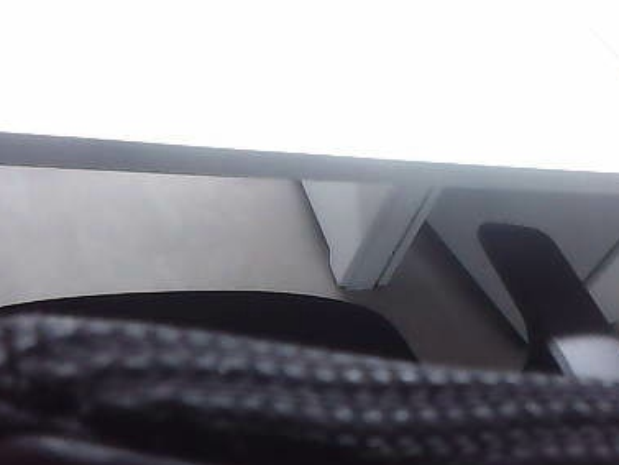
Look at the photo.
[request] Which has the larger depth value, the point at x=368, y=293 or the point at x=590, y=350?
[reply] It's the point at x=368, y=293.
[request] Which of the point at x=165, y=138 and the point at x=87, y=183 is at the greater distance from the camera?
[reply] Looks like the point at x=87, y=183.
[request] Estimate the distance that separates the point at x=468, y=345 and the point at x=590, y=350. Roughly is fine.
[reply] My estimate is 3 feet.
[request] Please report the distance between the lens and the point at x=468, y=345. Roughly is fine.
[reply] 5 feet.
[request] Give me the depth of the point at x=501, y=206. Roughly is fine.
[reply] Roughly 5 feet from the viewpoint.
